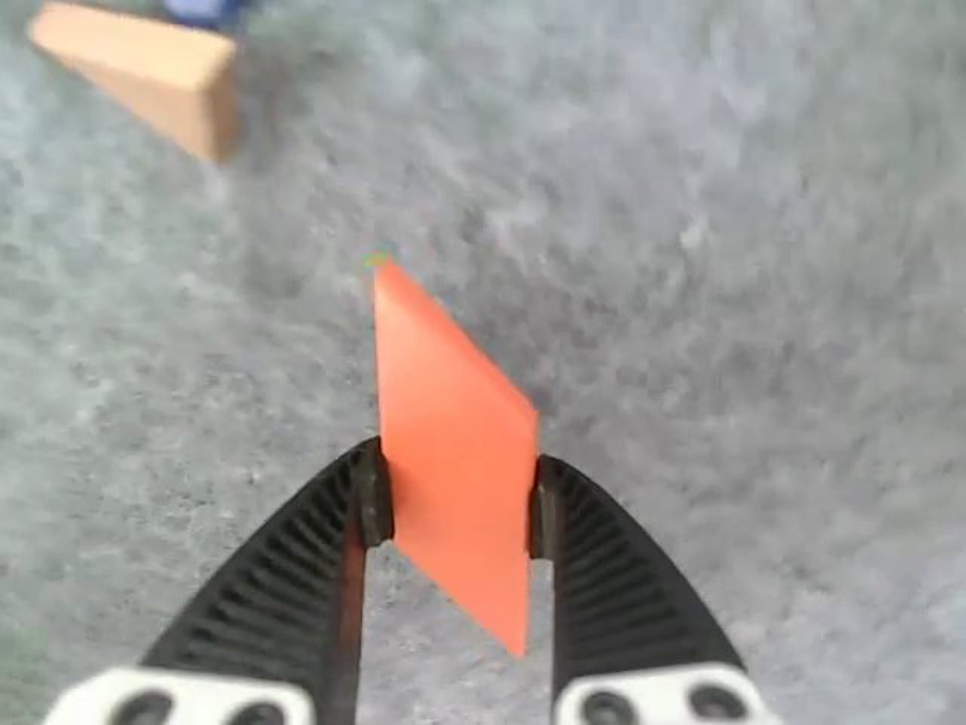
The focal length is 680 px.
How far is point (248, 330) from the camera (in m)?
0.135
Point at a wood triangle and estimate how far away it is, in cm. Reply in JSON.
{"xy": [144, 68], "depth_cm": 9.4}
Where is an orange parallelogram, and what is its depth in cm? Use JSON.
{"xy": [450, 444], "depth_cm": 11.8}
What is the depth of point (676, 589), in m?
0.091
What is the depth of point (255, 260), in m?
0.129
